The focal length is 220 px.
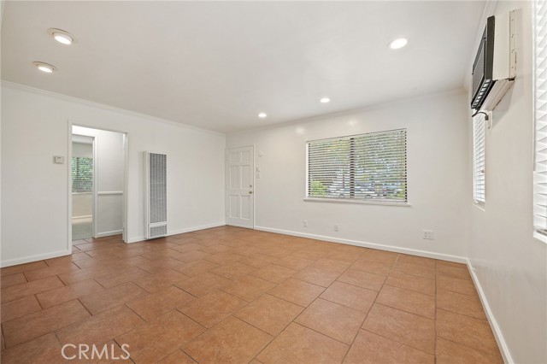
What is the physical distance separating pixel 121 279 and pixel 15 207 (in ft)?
6.66

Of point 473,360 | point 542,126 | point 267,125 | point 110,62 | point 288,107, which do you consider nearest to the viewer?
point 542,126

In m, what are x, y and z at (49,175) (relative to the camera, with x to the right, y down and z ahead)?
(-3.43, -0.10, 3.44)

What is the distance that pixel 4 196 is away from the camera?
3.07 m

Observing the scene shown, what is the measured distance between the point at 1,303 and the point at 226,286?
2131 mm

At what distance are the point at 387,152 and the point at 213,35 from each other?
3162mm

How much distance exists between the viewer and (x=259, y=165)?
18.1 ft

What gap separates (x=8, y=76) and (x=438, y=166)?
600cm

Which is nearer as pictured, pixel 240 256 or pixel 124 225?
pixel 240 256

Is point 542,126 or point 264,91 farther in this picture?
point 264,91

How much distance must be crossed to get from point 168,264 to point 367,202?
3.35m

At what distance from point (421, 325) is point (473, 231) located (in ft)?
5.24

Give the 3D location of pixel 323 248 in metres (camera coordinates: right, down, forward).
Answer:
(0.88, 1.17, 3.97)

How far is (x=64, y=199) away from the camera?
11.7 feet

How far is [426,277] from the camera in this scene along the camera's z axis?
2.74m

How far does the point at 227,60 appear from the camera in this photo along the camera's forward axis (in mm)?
2467

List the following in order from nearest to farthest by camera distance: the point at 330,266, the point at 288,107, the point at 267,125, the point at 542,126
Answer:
the point at 542,126 < the point at 330,266 < the point at 288,107 < the point at 267,125

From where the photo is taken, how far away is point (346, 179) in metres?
4.25

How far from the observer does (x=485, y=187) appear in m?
2.09

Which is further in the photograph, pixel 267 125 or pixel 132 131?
pixel 267 125

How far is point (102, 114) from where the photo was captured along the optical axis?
3.95 metres

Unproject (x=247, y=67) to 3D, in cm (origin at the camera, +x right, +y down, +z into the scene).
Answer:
(-30, -133, 262)

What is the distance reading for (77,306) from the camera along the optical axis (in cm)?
212
